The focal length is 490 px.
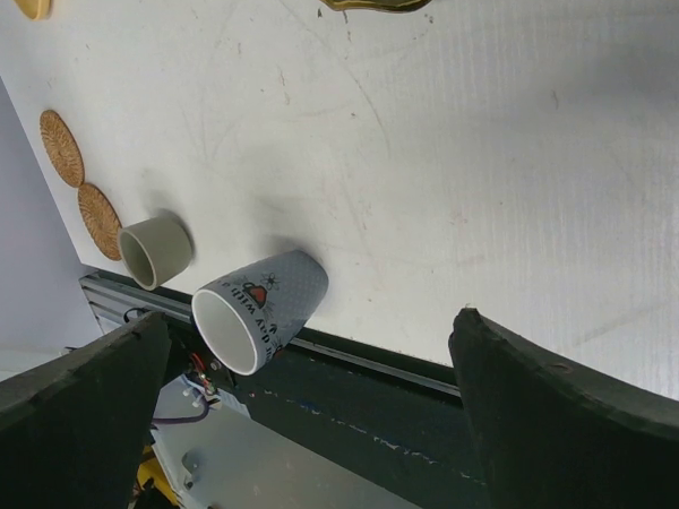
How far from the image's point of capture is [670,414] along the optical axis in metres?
0.07

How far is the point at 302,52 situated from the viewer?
30.4 centimetres

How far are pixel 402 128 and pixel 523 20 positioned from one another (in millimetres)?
83

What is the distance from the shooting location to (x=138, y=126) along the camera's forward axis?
46.5 cm

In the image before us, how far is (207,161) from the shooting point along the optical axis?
416mm

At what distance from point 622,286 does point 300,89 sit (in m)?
0.22

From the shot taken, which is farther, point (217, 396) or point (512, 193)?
point (217, 396)

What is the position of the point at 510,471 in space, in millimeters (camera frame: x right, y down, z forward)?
(37, 47, 106)

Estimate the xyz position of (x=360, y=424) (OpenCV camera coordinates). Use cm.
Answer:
(1.8, 15.2, 43.5)

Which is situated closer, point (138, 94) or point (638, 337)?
point (638, 337)

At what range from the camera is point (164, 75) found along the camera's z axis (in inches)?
15.91

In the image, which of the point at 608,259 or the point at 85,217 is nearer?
the point at 608,259

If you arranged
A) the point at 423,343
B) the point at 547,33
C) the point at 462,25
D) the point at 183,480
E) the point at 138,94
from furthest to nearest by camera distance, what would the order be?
1. the point at 183,480
2. the point at 138,94
3. the point at 423,343
4. the point at 462,25
5. the point at 547,33

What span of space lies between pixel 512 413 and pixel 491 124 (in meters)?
0.18

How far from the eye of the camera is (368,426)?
1.414ft

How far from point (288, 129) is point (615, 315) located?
0.746ft

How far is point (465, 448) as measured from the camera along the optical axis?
36.2 centimetres

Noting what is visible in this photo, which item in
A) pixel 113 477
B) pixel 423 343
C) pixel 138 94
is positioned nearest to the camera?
pixel 113 477

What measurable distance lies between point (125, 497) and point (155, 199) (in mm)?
433

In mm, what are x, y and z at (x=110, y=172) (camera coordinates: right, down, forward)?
(-263, -94, 545)

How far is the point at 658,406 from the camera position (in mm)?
78

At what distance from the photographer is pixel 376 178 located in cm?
30.8

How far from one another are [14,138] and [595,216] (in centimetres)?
77.3
